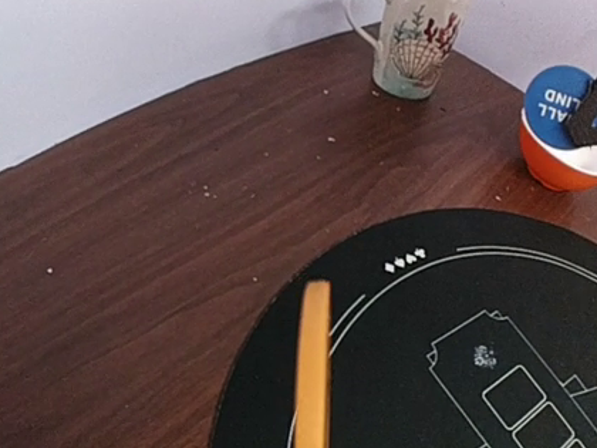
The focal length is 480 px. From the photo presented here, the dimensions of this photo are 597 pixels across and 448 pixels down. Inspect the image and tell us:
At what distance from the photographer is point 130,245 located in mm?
346

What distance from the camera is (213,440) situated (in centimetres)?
25.7

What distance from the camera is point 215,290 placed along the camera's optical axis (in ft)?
1.080

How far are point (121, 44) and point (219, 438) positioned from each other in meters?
0.359

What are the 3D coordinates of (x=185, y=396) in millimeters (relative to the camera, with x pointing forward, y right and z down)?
(275, -70, 105)

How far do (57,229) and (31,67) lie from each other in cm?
14.9

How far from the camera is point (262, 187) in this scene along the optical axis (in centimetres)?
40.4

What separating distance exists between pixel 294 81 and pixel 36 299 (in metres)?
0.357

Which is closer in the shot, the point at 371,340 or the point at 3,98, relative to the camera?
the point at 371,340

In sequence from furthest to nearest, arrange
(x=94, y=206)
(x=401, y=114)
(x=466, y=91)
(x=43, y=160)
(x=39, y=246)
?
(x=466, y=91) > (x=401, y=114) > (x=43, y=160) > (x=94, y=206) > (x=39, y=246)

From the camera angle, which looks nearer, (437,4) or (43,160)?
(43,160)

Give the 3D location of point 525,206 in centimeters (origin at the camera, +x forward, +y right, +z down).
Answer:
(43.7, 22.3, -2.0)

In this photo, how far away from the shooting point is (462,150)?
0.483 m

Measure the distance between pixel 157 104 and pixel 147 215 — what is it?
156 mm

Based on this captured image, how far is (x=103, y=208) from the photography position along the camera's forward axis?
1.206 ft

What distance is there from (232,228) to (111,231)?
9.5cm

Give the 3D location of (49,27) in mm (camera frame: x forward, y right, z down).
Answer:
(353, -214, -173)

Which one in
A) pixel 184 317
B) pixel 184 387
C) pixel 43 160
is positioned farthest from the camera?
pixel 43 160

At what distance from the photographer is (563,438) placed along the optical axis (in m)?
0.276

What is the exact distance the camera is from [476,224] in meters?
0.405

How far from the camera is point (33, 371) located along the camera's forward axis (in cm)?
26.9

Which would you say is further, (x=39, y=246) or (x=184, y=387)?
(x=39, y=246)

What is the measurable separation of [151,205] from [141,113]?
0.132 meters
